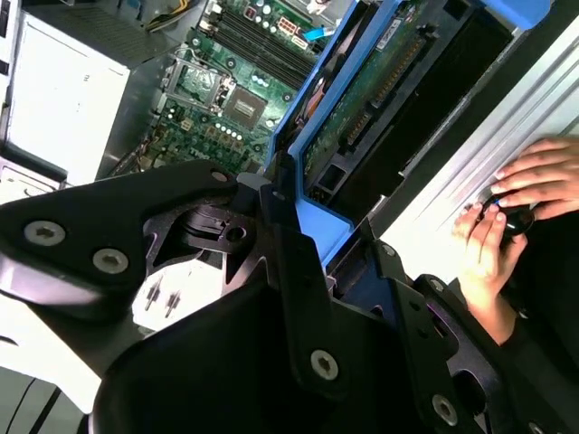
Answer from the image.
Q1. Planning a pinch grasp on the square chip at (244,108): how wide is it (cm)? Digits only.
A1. 4.0

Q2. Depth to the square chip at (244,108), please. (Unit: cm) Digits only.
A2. 43.3

